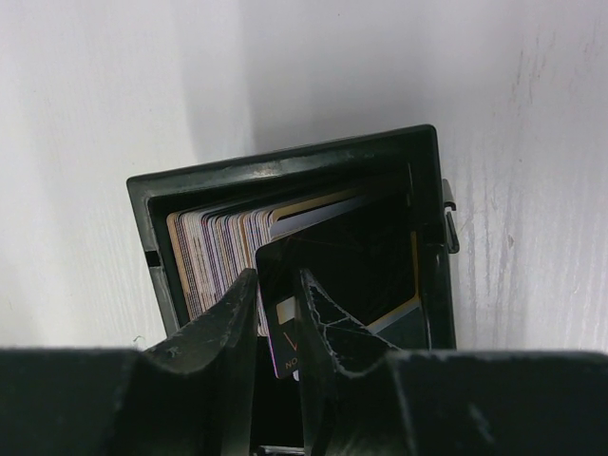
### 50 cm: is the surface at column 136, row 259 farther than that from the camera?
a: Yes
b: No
b

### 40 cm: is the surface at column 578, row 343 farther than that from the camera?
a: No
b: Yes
a

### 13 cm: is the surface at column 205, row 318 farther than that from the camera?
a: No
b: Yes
a

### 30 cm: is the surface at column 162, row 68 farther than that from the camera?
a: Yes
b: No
b

